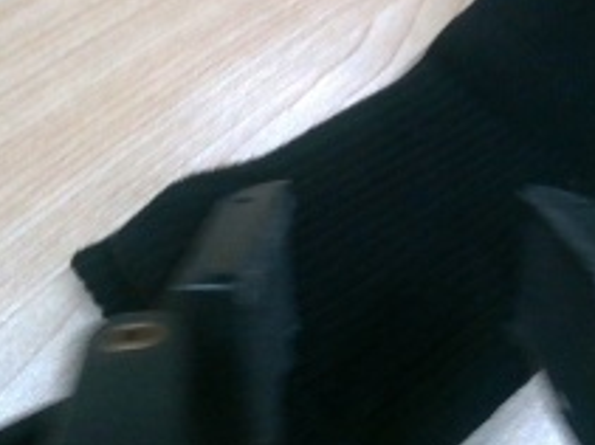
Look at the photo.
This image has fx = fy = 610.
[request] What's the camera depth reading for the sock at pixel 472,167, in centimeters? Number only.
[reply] 13.5
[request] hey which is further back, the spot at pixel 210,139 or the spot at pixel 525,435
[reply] spot at pixel 210,139
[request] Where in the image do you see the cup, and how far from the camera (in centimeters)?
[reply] no cup in this image
